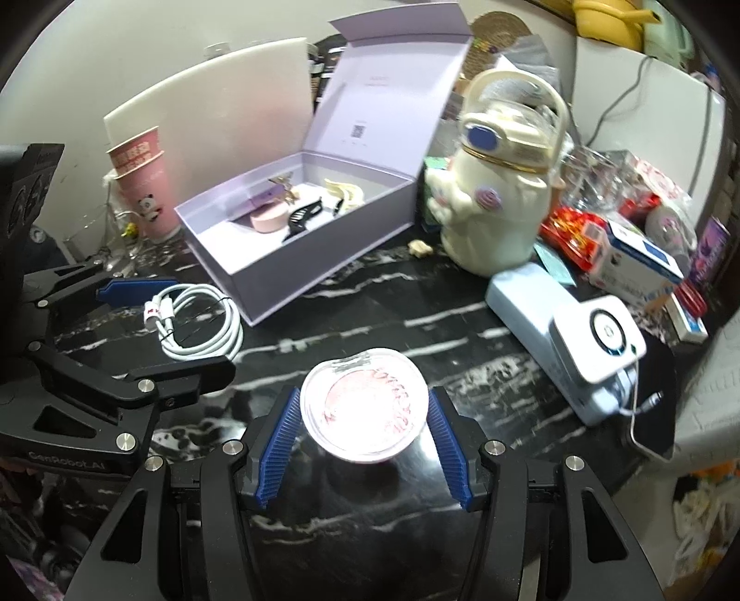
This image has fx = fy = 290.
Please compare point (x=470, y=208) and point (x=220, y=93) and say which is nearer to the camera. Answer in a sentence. Of point (x=470, y=208) and point (x=220, y=93), the one in front from the camera's view is point (x=470, y=208).
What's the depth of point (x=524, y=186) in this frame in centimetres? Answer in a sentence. Seen from the camera, point (x=524, y=186) lies at a depth of 17.2cm.
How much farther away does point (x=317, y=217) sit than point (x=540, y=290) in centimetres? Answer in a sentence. Point (x=317, y=217) sits deeper in the scene than point (x=540, y=290), by 13.6cm.
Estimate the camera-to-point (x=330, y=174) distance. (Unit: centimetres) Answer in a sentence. Along the camera's viewing axis, point (x=330, y=174) is 38.2cm out.
